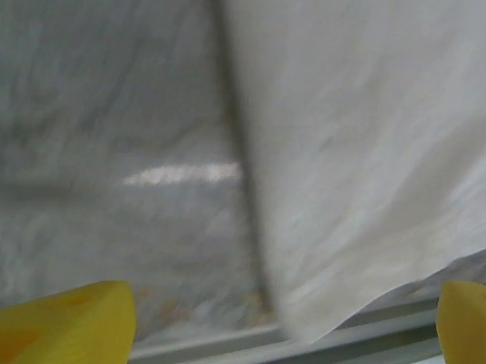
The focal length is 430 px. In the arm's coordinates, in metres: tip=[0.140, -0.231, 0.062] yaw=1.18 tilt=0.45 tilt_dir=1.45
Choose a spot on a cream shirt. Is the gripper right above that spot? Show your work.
Cream shirt: at (393, 98)
Spot straight below the gripper: (216, 207)
Error right in the image ≈ 0.065 m
Error up in the image ≈ 0.029 m
Image right, in the arm's axes = (cos(yaw), sin(yaw)) = (cos(1.18), sin(1.18)) = (0.381, 0.925)
Image up, in the arm's axes = (-sin(yaw), cos(yaw)) = (-0.925, 0.381)
Move = error right × image right + error up × image up = 0.065 × (0.381, 0.925) + 0.029 × (-0.925, 0.381) = (-0.002, 0.071) m
Target = tip + move = (0.140, -0.231) + (-0.002, 0.071) = (0.138, -0.160) m
Distance to move = √((-0.002)² + 0.071²) = 0.071 m
Lined up (within 0.02 m)? 0.071 ≥ 0.02, so no
